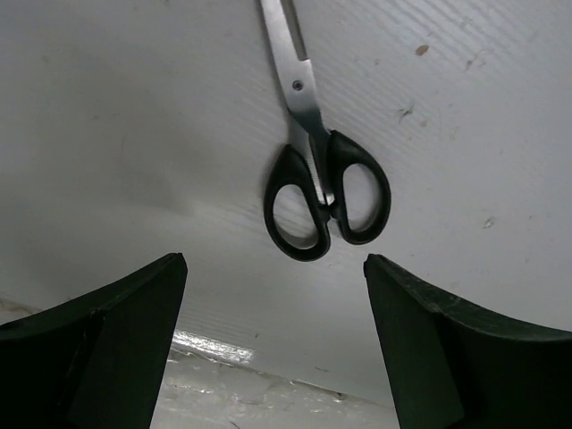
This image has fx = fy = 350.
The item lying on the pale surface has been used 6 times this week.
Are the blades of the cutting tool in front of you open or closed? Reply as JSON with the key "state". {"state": "closed"}
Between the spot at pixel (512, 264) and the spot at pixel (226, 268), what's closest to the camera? the spot at pixel (226, 268)
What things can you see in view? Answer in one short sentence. I can see a pair of scissors on a pale, marked surface, with my two dark gripper fingers at the bottom.
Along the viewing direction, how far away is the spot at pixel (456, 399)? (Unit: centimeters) 7.0 centimeters
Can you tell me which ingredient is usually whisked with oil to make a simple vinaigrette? Vinegar
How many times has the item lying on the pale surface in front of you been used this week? It has been used 6 times this week.
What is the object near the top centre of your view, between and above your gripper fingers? It is a pair of scissors.
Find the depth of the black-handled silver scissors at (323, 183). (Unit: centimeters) 16.9 centimeters
